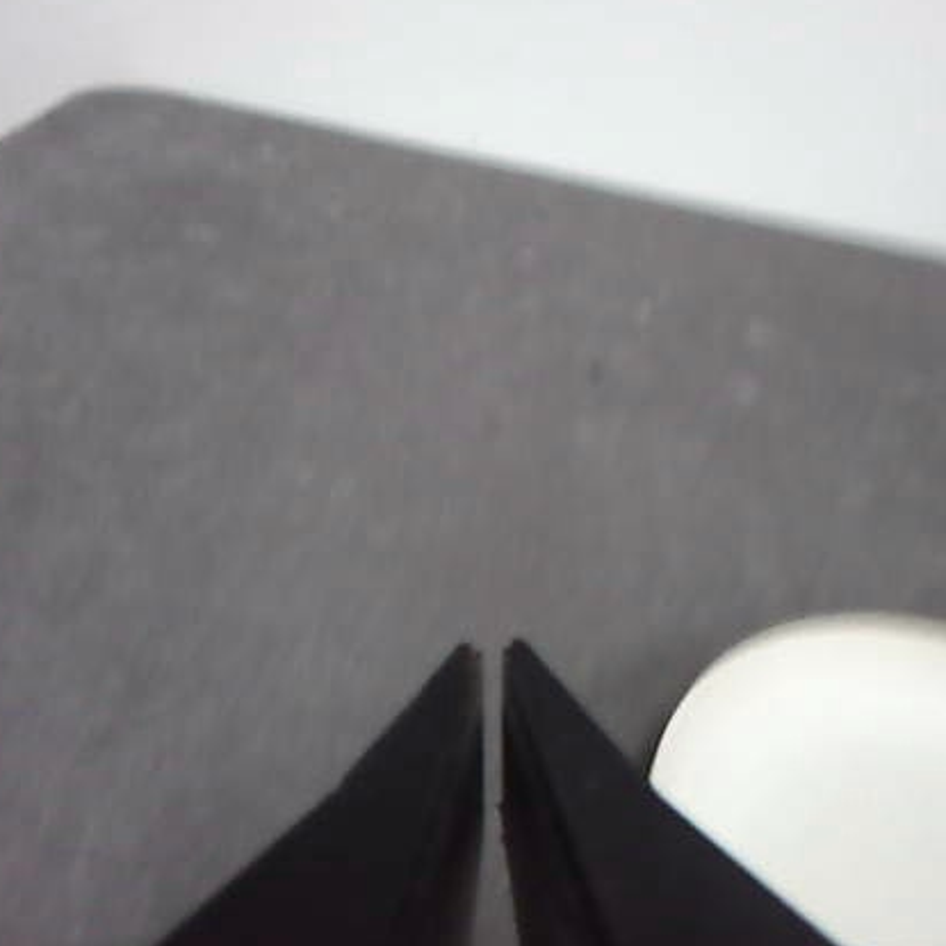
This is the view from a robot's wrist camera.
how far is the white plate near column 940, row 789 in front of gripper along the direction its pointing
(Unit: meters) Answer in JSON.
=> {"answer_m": 0.155}
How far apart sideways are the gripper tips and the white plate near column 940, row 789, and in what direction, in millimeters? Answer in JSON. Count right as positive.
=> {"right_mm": 136}
